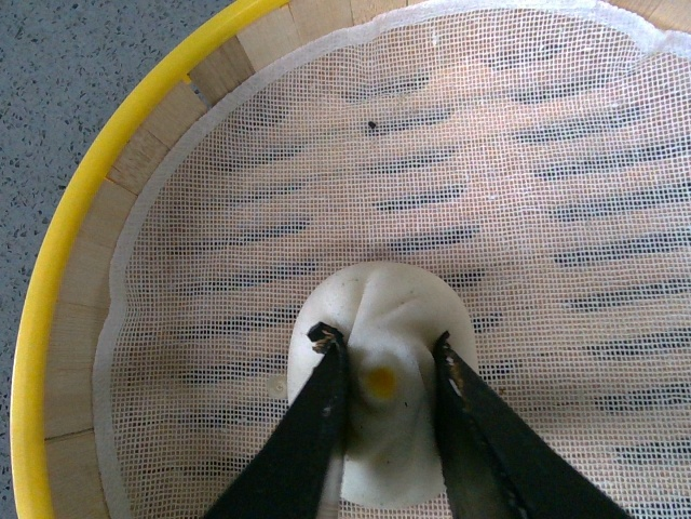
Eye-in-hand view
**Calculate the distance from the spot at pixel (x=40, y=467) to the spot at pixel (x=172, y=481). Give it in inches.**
Roughly 1.3 inches.

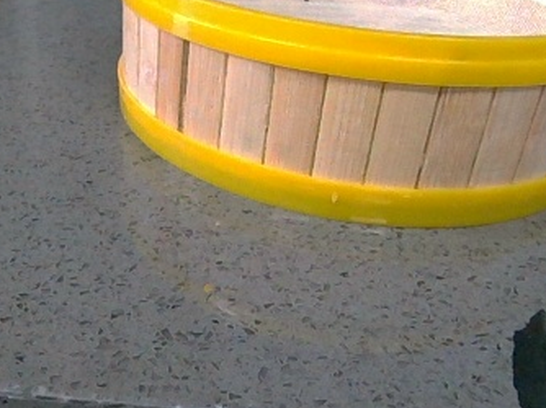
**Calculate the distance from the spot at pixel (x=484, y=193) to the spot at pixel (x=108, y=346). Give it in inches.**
Roughly 5.6 inches.

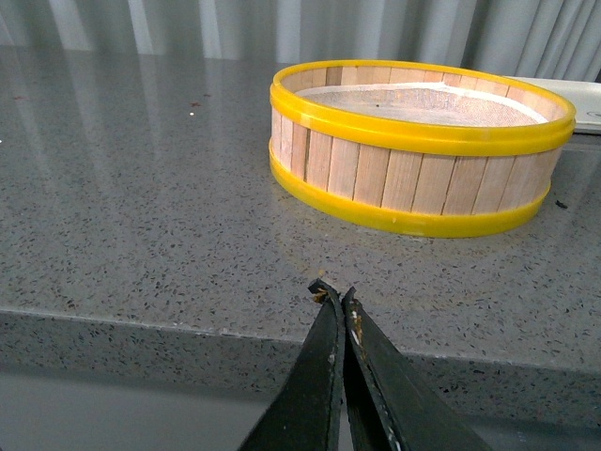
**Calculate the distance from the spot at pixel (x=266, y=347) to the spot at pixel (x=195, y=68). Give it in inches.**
Roughly 25.1 inches.

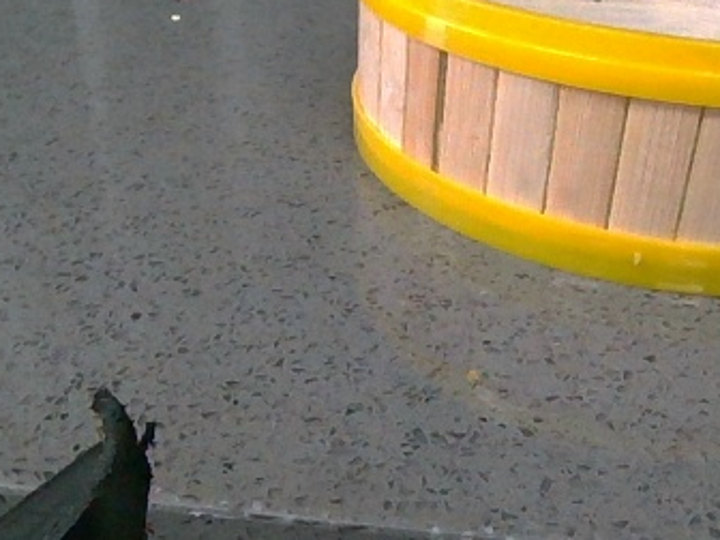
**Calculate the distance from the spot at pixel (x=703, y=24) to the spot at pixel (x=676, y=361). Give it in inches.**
Roughly 8.1 inches.

